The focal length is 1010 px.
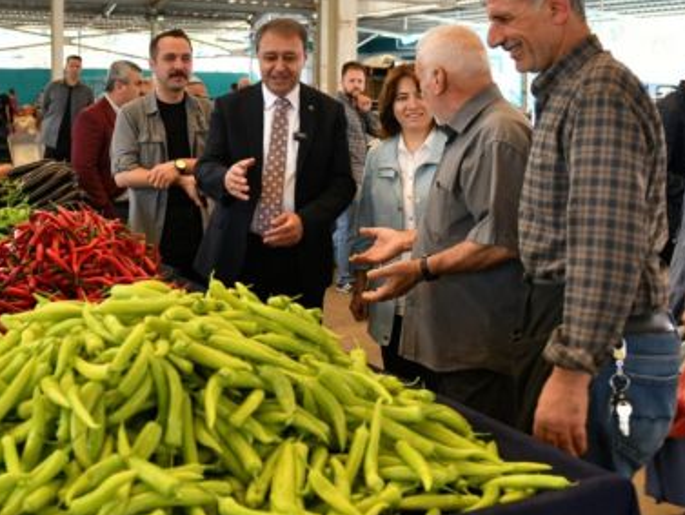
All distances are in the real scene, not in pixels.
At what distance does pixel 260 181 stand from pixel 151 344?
2089 millimetres

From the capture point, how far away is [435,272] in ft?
9.23

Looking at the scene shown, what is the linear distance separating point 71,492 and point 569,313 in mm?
1145

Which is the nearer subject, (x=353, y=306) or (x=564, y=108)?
(x=564, y=108)

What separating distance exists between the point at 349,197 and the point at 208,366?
211 centimetres

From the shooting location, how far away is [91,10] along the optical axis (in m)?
26.0

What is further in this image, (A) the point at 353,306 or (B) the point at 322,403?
(A) the point at 353,306

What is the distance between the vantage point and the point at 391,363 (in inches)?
143

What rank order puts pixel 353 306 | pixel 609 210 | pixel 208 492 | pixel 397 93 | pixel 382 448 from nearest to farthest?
pixel 208 492
pixel 382 448
pixel 609 210
pixel 353 306
pixel 397 93

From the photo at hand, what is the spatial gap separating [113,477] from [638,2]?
20926mm

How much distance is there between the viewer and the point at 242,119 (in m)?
3.80

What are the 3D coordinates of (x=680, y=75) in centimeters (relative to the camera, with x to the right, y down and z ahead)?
(743, -401, 2282)

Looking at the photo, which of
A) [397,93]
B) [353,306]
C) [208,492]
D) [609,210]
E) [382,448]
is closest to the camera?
[208,492]

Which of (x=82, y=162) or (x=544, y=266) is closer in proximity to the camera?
(x=544, y=266)

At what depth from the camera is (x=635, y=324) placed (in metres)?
2.45

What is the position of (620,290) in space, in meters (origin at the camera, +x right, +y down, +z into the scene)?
(0.59, 0.07, 2.19)

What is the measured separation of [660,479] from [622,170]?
6.57ft

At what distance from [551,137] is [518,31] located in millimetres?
254

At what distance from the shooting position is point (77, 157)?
5374 millimetres

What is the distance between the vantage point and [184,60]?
14.8 feet

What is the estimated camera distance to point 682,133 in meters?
5.29

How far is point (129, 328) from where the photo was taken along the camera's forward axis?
186 centimetres

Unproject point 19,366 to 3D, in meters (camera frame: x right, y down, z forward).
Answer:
(-0.59, 0.20, 1.81)
